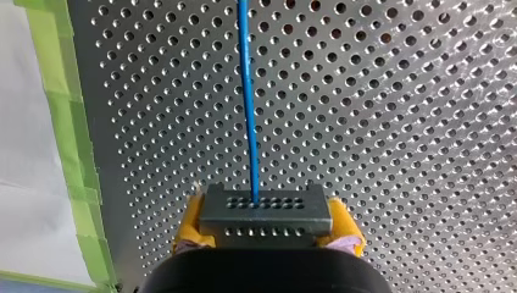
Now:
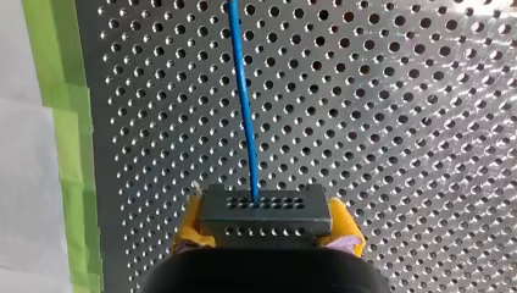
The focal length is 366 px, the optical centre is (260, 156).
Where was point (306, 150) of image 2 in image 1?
[309, 54]
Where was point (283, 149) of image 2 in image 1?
[284, 53]
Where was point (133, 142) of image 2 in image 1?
[118, 46]
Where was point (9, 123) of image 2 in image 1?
out of view
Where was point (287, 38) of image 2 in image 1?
out of view
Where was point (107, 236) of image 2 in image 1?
[101, 150]
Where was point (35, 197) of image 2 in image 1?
[21, 110]
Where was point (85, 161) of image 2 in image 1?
[69, 69]
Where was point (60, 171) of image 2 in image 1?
[43, 81]
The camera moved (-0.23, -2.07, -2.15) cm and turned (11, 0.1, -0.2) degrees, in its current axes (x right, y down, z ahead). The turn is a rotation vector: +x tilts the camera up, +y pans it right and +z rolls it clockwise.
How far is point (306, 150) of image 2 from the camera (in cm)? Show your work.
In image 1: (309, 54)
Lens distortion: small
Corrected for the turn = (309, 54) rotated by (-11, -0.1, 0.2) degrees = (307, 127)
Shift in y = 127 − 150 = -23 px
Pixels from centre = 127 − 156 = -29 px
Depth = (focal length × move down − pixels from centre × move ahead) ÷ shift = (366 × (-2.07) − (-29) × (-2.15)) ÷ (-23) = (-757.62 − 62.35) ÷ (-23) = -819.97 ÷ (-23) = 35.7 cm
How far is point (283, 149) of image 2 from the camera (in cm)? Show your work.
In image 1: (284, 53)
Lens distortion: small
Corrected for the turn = (284, 53) rotated by (-11, -0.1, 0.2) degrees = (283, 126)
Shift in y = 126 − 149 = -23 px
Pixels from centre = 126 − 156 = -30 px
Depth = (focal length × move down − pixels from centre × move ahead) ÷ shift = (366 × (-2.07) − (-30) × (-2.15)) ÷ (-23) = (-757.62 − 64.5) ÷ (-23) = -822.12 ÷ (-23) = 35.7 cm
